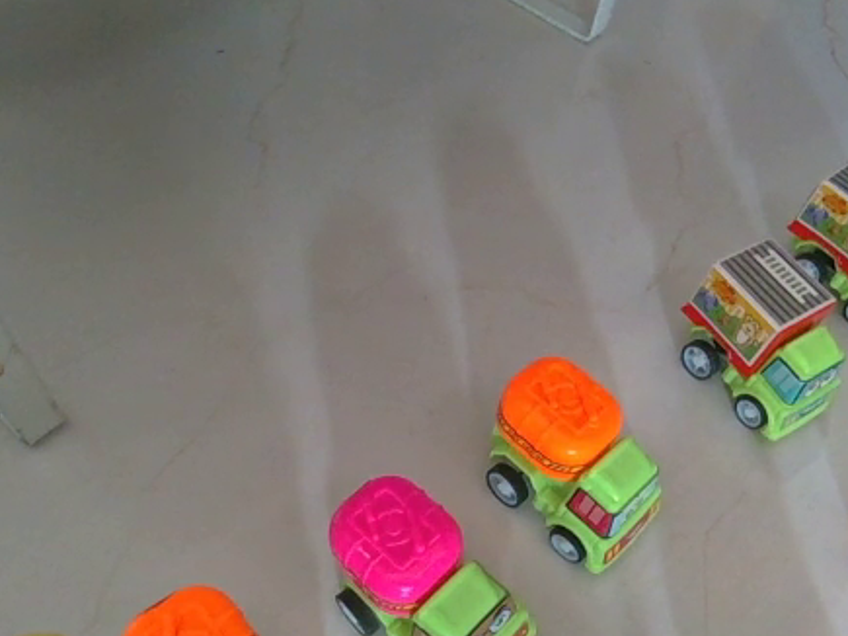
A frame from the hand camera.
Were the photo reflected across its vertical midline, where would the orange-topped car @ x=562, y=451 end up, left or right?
left
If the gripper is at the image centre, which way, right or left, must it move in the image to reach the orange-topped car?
right
